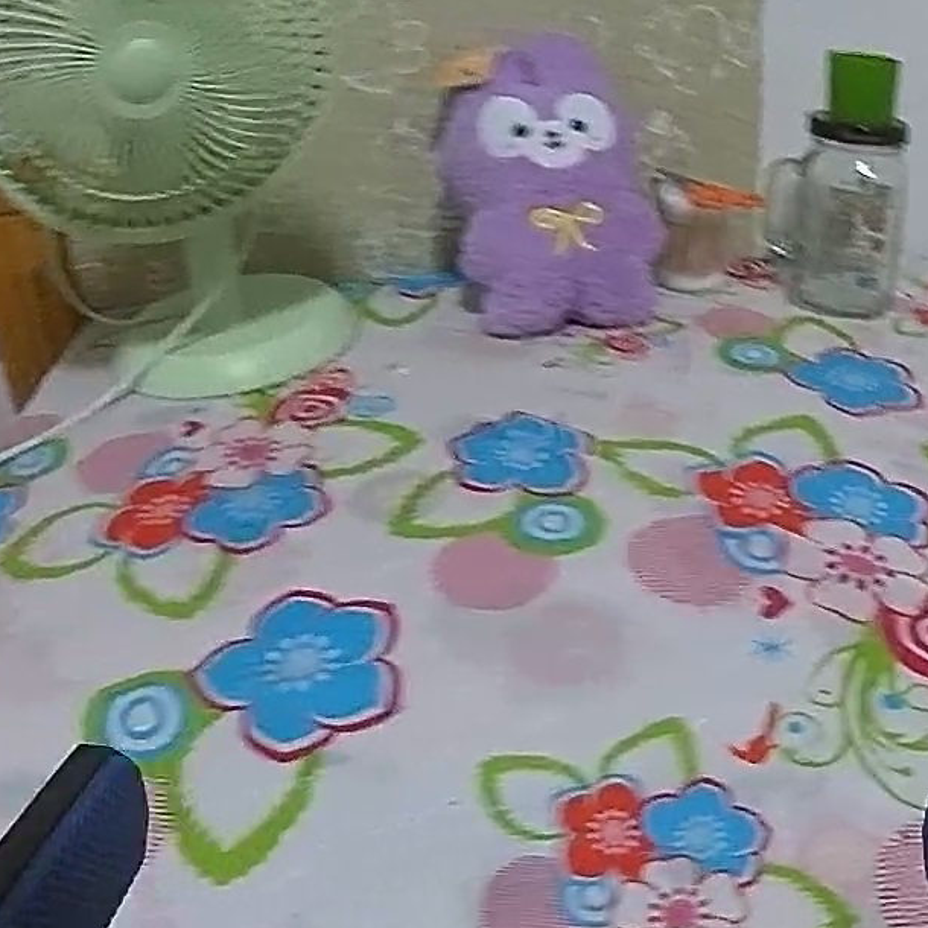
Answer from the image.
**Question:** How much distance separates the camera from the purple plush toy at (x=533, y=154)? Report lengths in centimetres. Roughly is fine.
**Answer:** 60

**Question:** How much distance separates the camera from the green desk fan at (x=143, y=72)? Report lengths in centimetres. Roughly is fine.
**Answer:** 42

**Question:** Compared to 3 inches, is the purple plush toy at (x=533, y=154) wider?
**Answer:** yes

